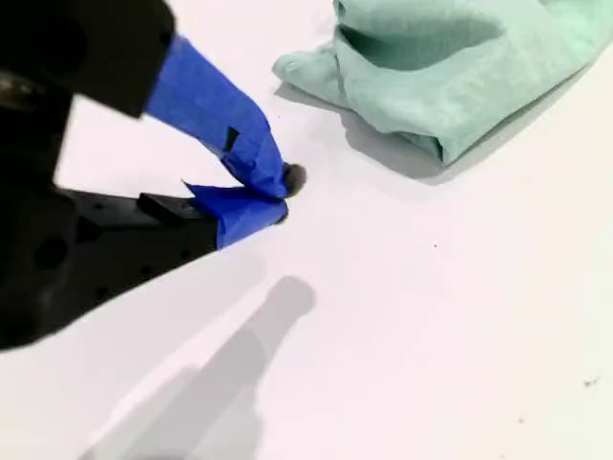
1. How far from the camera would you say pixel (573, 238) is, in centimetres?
It's 10.2 centimetres away.
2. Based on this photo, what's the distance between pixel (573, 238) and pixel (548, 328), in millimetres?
Somewhere around 29 millimetres.
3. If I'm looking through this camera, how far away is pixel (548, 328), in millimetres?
Somewhere near 89 millimetres.
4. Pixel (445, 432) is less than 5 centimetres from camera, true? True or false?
False
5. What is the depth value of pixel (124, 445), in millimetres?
Somewhere near 114 millimetres.
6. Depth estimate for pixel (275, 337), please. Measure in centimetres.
Close to 11.8 centimetres.
